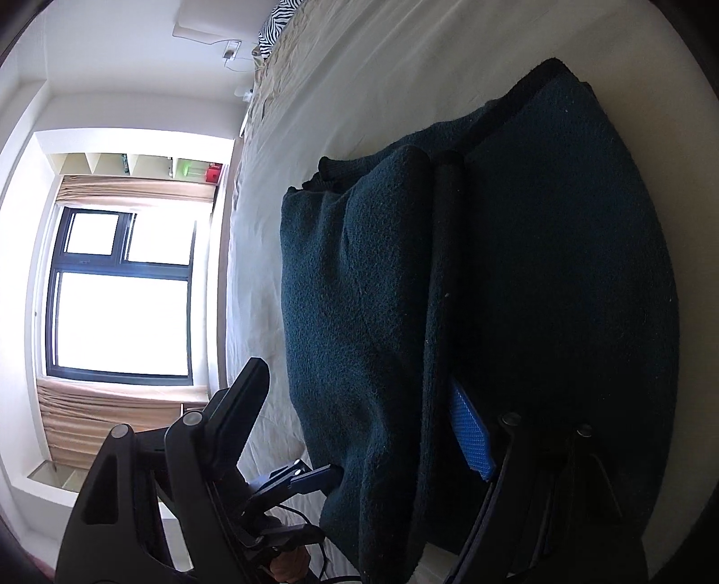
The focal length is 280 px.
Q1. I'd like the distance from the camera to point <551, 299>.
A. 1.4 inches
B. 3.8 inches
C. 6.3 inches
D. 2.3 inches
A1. B

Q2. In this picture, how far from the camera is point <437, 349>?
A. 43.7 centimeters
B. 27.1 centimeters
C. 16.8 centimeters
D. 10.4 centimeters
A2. D

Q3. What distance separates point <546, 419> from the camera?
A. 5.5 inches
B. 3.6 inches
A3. B

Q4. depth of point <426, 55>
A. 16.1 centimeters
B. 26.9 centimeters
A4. A

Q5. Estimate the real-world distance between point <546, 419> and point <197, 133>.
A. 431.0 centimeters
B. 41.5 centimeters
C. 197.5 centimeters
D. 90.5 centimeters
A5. C

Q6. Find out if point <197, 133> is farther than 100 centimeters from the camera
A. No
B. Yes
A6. B

